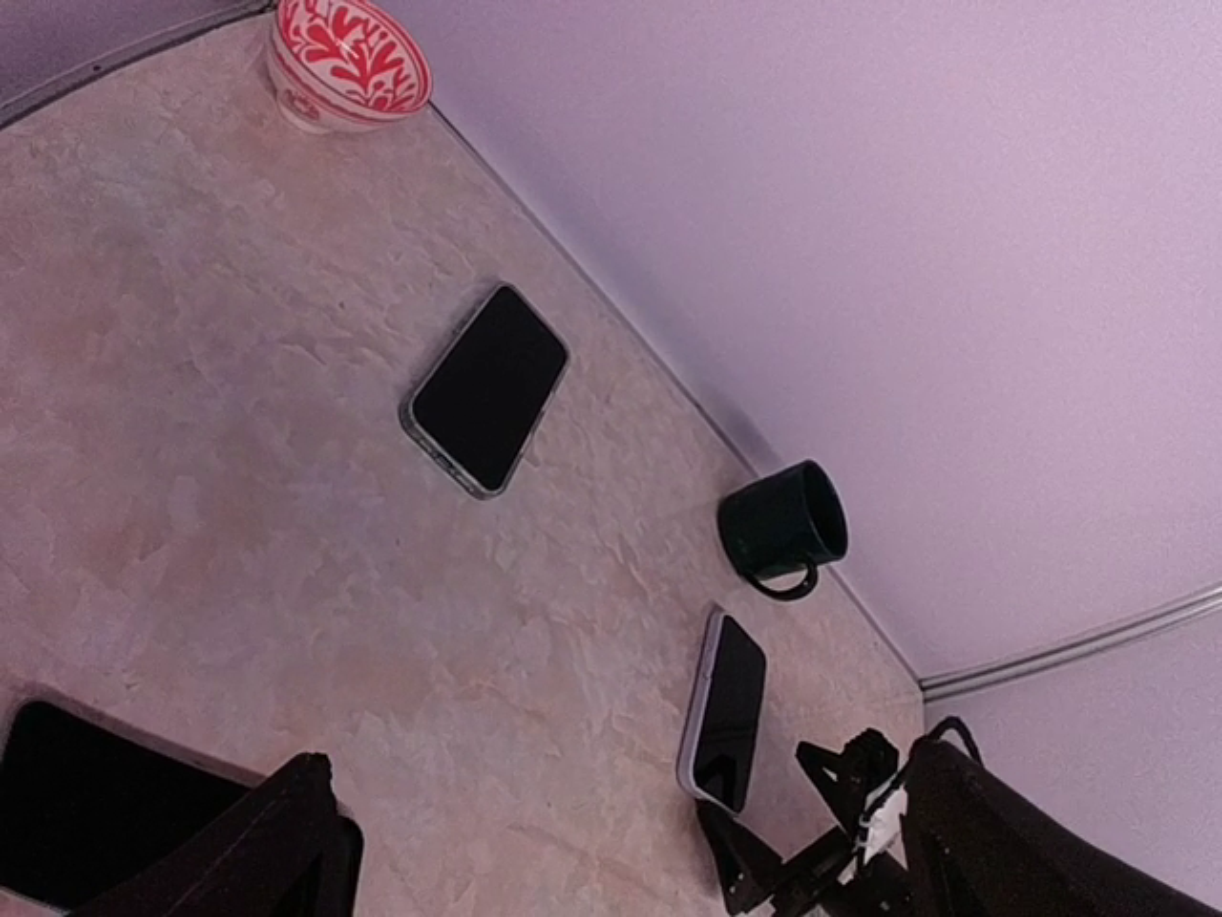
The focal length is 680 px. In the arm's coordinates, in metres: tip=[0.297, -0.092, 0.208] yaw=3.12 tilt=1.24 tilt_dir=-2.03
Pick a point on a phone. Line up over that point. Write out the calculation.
Phone: pixel (472, 415)
Going straight down, the gripper lands at: (214, 786)
Error right in the picture ~ 0.100 m
Error up in the picture ~ 0.217 m
Picture right, in the arm's axes = (cos(yaw), sin(yaw)) = (cos(3.12), sin(3.12)) = (-1.000, 0.022)
Picture up, in the arm's axes = (-sin(yaw), cos(yaw)) = (-0.022, -1.000)
Move = error right * picture right + error up * picture up = 0.100 * (-1.000, 0.022) + 0.217 * (-0.022, -1.000) = (-0.105, -0.215) m
Target = tip + move = (0.297, -0.092) + (-0.105, -0.215) = (0.192, -0.307) m
Length of the move = sqrt((-0.105)**2 + (-0.215)**2) = 0.239 m
Lined up before moving (within 0.02 m)? 0.239 >= 0.02, so no
